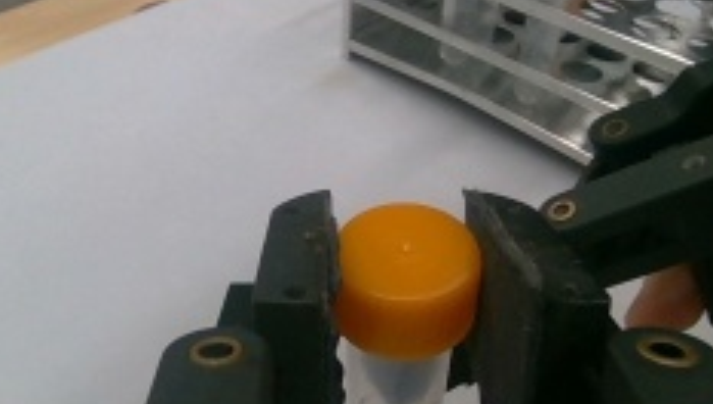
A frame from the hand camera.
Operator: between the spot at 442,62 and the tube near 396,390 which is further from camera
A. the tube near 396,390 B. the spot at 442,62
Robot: B
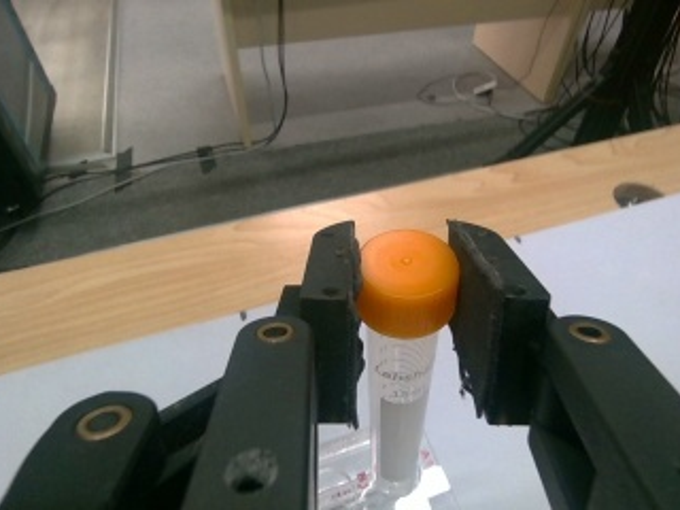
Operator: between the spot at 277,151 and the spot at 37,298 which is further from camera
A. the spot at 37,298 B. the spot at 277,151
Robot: B
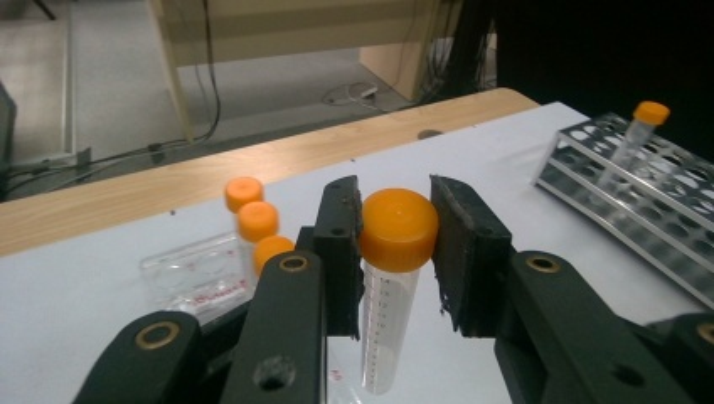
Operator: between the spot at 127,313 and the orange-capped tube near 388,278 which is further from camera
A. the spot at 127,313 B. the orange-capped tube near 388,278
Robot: A
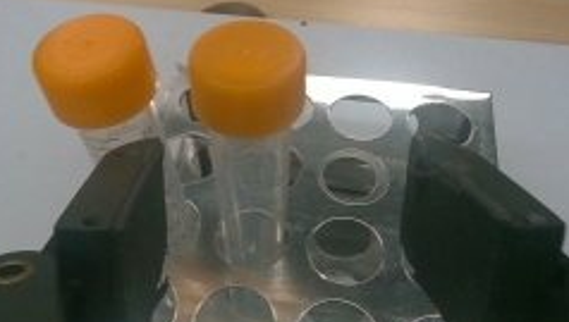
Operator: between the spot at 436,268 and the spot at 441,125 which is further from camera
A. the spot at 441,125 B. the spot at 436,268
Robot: A
